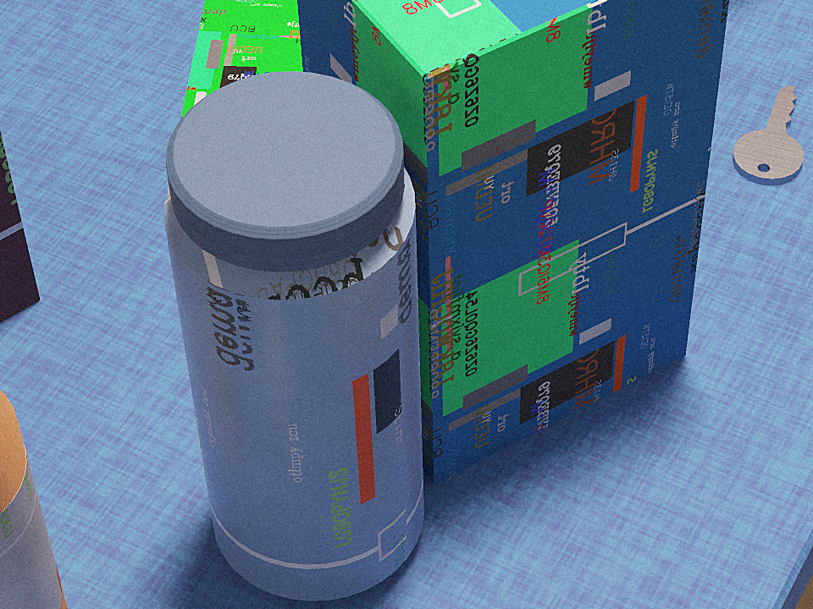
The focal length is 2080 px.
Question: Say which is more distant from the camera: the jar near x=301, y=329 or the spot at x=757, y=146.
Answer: the spot at x=757, y=146

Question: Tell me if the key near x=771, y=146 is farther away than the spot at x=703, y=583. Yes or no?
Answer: yes

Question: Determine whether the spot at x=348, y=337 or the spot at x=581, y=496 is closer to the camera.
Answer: the spot at x=348, y=337

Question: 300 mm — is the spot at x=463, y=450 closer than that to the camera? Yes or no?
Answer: no

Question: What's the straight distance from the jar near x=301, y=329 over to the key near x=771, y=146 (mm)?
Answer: 259 mm

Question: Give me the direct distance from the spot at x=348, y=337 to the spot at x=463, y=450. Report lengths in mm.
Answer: 118 mm

